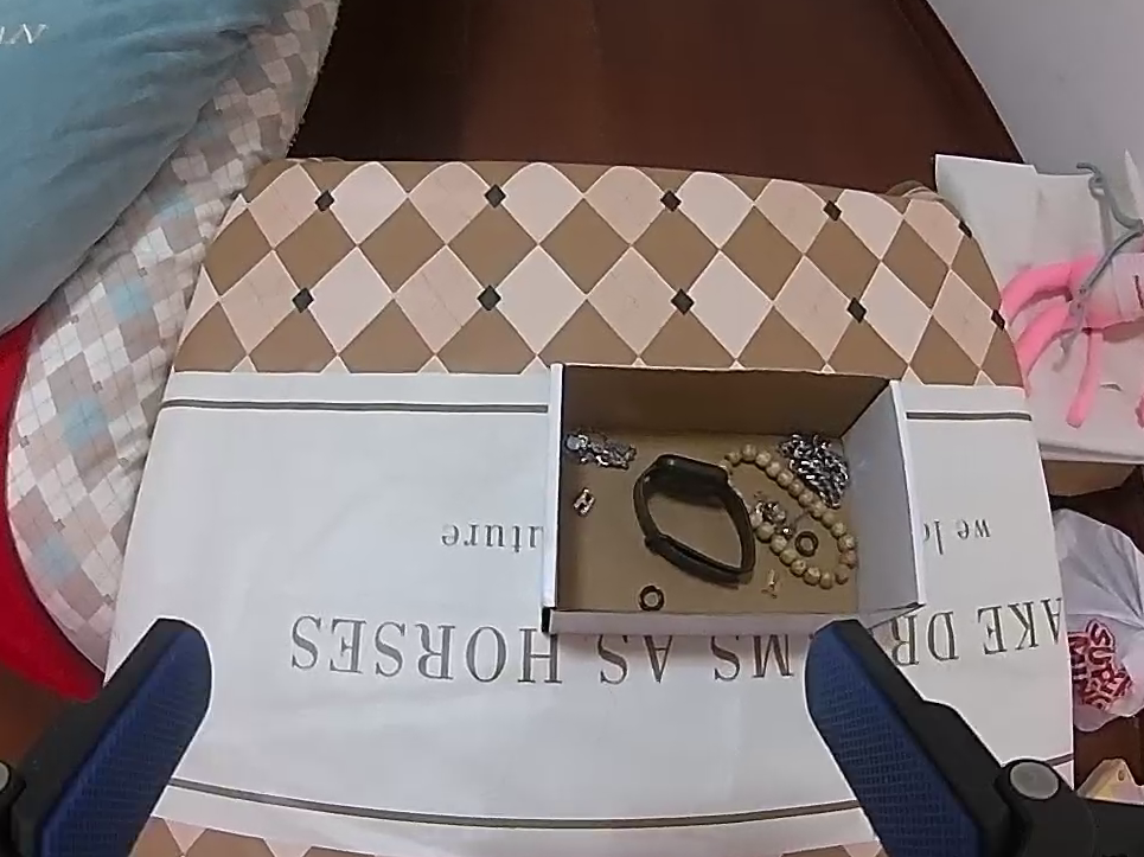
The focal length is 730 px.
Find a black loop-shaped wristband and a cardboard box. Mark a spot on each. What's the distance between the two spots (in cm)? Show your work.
Black loop-shaped wristband: at (678, 477), depth ≈ 36.5 cm
Cardboard box: at (698, 413), depth ≈ 38.3 cm
Gap in the image plane ≈ 3.6 cm
Depth gap = 38.3 - 36.5 = 1.8 cm
Straight-line distance = sqrt(gap in the image plane^2 + depth gap^2) = sqrt(3.6^2 + 1.8^2) = 4.0 cm
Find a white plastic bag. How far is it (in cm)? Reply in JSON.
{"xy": [1106, 615], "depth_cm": 58.9}
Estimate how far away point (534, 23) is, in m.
1.264
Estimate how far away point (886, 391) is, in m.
0.341
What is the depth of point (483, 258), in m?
0.463
